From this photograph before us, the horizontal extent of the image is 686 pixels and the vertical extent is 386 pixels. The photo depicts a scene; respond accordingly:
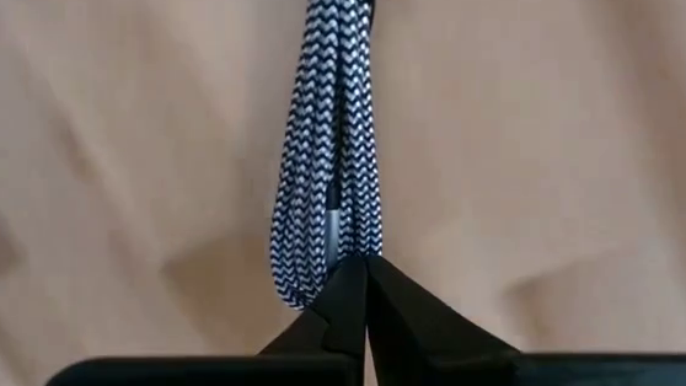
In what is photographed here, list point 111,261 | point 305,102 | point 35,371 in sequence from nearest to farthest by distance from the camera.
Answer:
point 305,102
point 111,261
point 35,371

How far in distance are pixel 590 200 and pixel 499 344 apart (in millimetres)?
44

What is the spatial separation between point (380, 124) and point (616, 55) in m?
0.046

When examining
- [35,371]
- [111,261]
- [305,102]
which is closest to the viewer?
[305,102]

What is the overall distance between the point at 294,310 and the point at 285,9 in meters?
0.074

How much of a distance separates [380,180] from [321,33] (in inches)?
1.32

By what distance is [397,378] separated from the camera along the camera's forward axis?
73 millimetres

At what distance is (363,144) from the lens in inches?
3.48

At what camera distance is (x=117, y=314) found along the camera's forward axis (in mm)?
118

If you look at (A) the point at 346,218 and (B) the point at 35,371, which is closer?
(A) the point at 346,218

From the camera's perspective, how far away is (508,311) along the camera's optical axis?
3.84 inches

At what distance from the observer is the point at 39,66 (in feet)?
0.313

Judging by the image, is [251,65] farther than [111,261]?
No

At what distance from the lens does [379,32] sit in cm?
8.2

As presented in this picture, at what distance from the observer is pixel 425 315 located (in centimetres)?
7.0

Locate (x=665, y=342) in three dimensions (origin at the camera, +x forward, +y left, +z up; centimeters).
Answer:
(9.4, -7.6, -3.5)

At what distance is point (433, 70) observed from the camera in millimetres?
82

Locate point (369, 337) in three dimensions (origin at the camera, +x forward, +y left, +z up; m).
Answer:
(0.092, -0.006, -0.034)

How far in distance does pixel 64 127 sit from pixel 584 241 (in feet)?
0.421

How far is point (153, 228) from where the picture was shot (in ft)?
0.346

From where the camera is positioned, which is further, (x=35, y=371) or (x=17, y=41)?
(x=35, y=371)

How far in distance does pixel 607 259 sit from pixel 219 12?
0.101m

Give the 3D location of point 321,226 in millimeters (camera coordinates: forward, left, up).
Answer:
(94, 5, -8)
